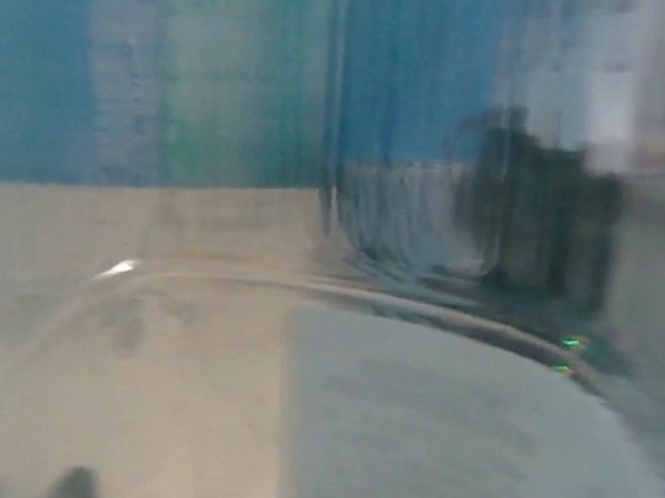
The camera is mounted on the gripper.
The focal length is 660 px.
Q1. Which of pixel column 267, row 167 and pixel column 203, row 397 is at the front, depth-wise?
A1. Pixel column 203, row 397, it seems.

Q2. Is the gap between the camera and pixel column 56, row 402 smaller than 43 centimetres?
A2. yes

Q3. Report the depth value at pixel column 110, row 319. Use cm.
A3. Somewhere near 40.7 centimetres.

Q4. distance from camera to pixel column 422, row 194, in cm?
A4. Depth: 62.7 centimetres.

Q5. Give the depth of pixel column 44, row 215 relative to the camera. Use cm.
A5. It's about 50.6 centimetres away.

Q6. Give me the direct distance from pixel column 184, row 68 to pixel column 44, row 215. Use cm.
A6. It comes to 18.0 centimetres.

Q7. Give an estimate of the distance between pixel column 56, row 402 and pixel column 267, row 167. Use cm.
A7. roughly 35.3 centimetres

